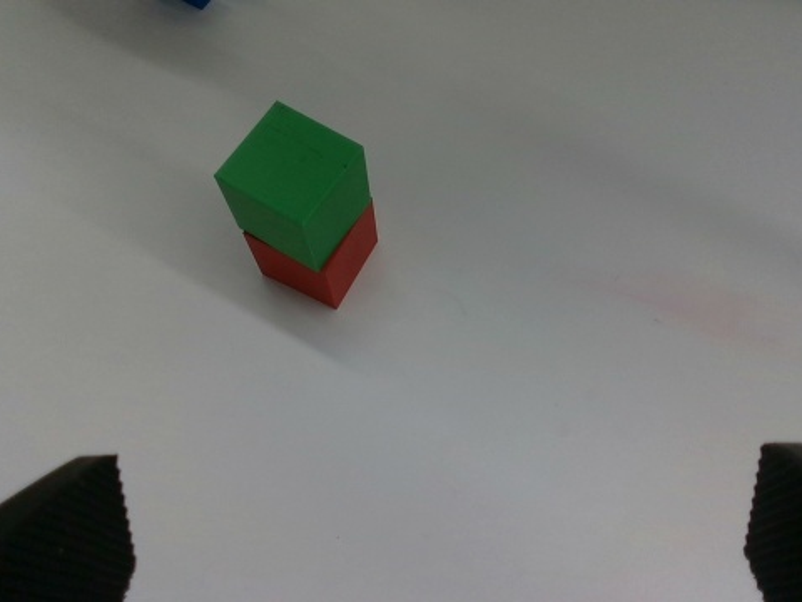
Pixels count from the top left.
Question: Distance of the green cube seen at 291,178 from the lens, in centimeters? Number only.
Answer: 33.9

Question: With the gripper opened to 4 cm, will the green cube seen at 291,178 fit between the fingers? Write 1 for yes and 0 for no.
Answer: 0

